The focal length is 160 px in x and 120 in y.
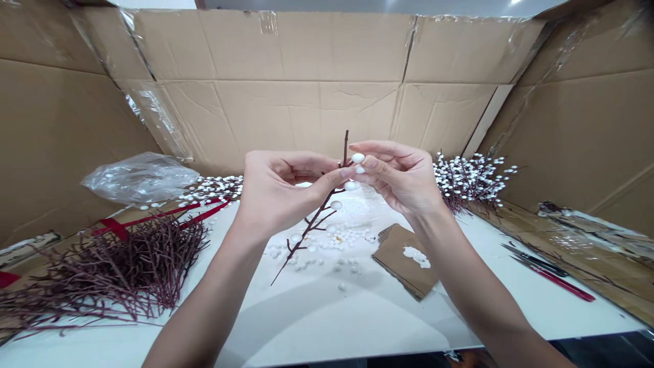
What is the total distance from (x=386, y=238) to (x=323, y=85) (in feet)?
1.933

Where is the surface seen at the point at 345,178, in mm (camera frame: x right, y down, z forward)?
(11, -5, 141)

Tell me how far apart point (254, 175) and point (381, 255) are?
13.27 inches

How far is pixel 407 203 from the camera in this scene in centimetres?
16.0

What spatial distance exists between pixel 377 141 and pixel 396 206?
9.5cm

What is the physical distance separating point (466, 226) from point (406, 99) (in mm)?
527

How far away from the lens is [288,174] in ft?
0.484

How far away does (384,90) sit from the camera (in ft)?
1.657

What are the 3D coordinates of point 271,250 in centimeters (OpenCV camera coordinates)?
(-13.1, 19.5, 35.1)

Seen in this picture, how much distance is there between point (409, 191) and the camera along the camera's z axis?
14.9 cm

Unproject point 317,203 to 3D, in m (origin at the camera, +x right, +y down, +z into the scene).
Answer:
(-0.011, 0.020, 0.115)

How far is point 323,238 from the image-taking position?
0.382m

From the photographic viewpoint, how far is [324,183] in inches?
4.97

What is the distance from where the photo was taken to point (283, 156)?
118 mm

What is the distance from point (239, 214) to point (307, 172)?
75 millimetres

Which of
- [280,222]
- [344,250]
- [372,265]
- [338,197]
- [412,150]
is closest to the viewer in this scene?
[280,222]

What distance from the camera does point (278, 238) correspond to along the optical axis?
0.382 m

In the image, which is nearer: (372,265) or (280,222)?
(280,222)

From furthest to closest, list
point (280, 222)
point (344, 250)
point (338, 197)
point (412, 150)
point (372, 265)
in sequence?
point (338, 197)
point (344, 250)
point (372, 265)
point (412, 150)
point (280, 222)

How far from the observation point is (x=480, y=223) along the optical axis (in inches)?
17.23

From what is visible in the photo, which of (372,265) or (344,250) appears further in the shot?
(344,250)

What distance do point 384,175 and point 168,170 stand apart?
672 millimetres
